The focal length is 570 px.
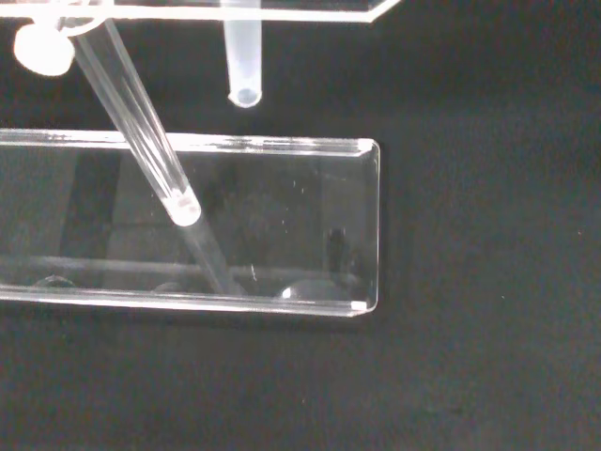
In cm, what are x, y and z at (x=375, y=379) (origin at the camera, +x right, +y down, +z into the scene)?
(3.2, 6.9, 26.0)

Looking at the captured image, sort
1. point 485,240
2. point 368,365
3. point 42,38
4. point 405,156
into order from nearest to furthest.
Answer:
point 42,38 < point 368,365 < point 485,240 < point 405,156

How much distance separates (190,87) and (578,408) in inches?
10.23

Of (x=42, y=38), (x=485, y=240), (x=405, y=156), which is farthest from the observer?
(x=405, y=156)

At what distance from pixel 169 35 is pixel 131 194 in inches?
4.40

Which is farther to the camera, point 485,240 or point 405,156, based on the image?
point 405,156

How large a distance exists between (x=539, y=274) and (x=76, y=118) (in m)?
0.263

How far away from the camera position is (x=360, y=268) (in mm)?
282

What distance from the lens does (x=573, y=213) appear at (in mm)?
291

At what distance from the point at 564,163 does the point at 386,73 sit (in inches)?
4.30

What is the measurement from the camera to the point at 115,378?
0.871 ft

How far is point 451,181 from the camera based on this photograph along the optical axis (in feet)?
0.991

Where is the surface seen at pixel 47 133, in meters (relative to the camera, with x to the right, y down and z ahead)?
(-0.144, -0.052, 0.326)

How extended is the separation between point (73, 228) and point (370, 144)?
16.3cm

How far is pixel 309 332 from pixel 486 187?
0.120 m

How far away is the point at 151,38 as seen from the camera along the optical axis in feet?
1.161

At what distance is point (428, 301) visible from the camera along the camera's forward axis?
0.902ft

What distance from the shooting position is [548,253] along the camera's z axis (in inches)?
11.13

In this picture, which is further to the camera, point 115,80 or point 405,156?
point 405,156

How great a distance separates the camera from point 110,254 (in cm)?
29.2

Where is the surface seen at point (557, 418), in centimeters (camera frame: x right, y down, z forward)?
(10.9, 8.3, 25.0)

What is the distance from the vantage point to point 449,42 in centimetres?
34.2
